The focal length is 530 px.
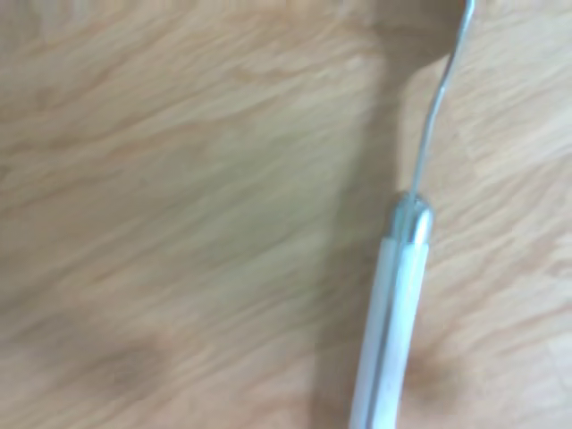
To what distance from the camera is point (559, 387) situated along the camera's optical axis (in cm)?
16.5

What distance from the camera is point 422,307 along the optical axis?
16.6cm

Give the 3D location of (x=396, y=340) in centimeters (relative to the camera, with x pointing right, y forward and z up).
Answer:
(2.9, 15.3, -3.5)

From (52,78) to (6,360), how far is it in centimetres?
9.2

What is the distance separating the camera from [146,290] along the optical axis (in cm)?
17.2

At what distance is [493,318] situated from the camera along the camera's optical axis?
0.17 m

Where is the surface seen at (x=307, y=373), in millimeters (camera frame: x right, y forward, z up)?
(4, 170, -49)

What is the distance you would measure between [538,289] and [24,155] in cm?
16.5

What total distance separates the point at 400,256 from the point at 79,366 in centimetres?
10.8

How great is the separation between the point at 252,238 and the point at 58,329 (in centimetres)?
6.9

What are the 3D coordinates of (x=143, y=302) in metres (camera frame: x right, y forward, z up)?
(-0.048, 0.172, -0.027)

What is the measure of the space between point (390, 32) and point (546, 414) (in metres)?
0.13

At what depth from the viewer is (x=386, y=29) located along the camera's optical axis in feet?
0.54

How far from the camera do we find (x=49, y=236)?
17.3cm

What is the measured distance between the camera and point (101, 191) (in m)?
0.17

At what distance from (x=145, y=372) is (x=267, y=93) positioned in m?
0.10

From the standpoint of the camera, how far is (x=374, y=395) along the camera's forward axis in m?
0.15

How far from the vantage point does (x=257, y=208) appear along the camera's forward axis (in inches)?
6.62
